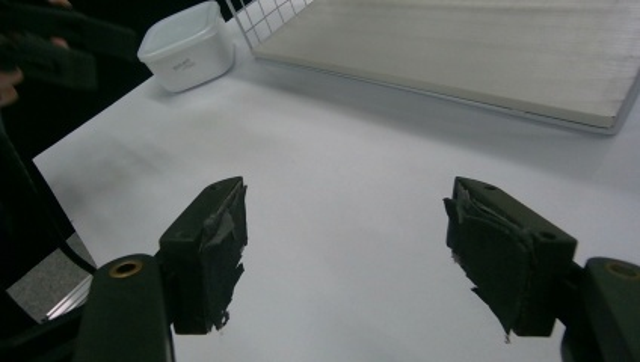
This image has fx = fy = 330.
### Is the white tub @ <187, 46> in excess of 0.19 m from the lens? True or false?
true

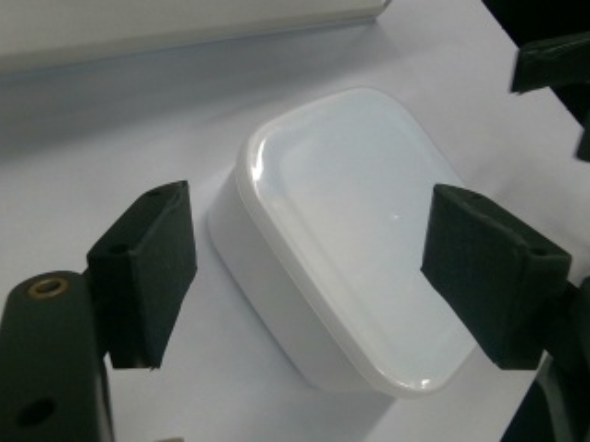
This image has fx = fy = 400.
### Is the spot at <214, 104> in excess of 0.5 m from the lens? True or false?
false

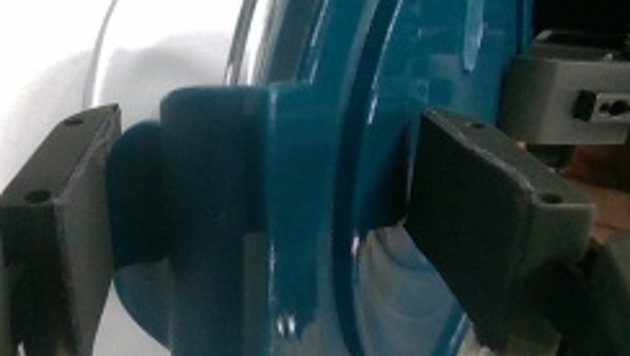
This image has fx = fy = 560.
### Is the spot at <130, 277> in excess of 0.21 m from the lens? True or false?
false

